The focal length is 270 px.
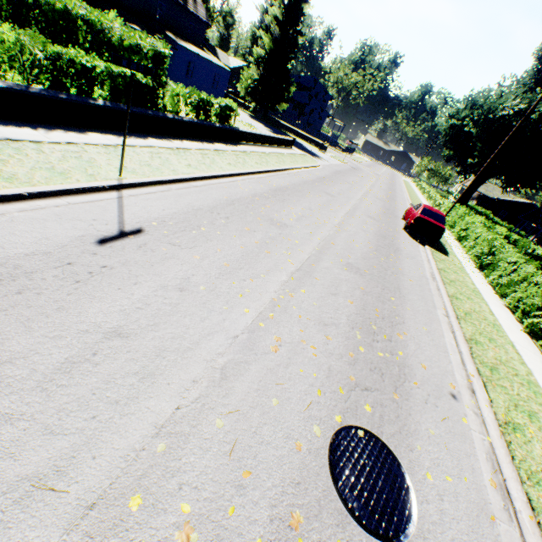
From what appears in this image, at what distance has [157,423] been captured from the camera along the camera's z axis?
274 cm

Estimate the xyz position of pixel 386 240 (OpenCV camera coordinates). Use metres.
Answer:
(5.28, -1.41, 12.38)

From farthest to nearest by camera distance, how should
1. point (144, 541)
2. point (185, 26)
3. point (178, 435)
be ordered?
1. point (185, 26)
2. point (178, 435)
3. point (144, 541)

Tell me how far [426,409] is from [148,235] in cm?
583

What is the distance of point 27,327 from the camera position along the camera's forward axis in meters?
2.97

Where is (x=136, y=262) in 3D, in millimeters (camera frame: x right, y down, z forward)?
(-2227, -133, 4496)

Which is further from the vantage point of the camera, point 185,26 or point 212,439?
point 185,26

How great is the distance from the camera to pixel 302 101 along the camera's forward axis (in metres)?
54.0

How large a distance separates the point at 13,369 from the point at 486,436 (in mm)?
6700

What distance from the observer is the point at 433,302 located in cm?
852

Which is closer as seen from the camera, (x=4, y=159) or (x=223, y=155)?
(x=4, y=159)

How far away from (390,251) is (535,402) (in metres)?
6.42

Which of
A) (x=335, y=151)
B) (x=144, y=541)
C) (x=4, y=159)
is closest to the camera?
(x=144, y=541)

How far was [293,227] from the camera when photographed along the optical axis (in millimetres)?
8805

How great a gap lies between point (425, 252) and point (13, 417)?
15.2m

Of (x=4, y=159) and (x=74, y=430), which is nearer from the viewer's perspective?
(x=74, y=430)

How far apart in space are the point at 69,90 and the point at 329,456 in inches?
439

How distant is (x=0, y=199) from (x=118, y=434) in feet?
14.3

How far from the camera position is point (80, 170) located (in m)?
5.96

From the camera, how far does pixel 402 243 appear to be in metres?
13.1

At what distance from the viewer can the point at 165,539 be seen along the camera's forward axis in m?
2.12

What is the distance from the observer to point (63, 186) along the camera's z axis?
5.21m

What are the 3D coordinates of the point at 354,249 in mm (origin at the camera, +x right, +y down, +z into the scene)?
(2929, -758, 9516)
